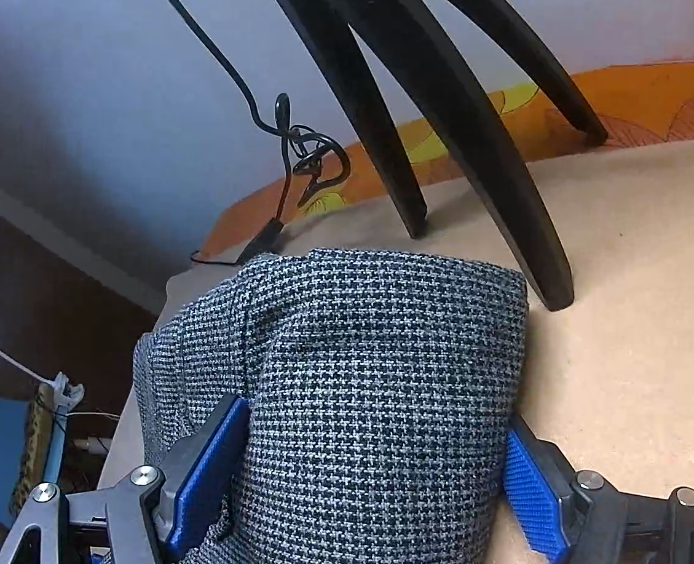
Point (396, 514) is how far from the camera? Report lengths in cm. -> about 7.8cm
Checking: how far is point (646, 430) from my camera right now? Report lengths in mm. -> about 74mm
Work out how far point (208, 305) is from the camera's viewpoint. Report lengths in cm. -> about 11.9cm
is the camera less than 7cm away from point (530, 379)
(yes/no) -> no
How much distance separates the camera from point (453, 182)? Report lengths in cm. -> about 18.8cm
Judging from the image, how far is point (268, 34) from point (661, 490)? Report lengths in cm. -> about 32.7cm
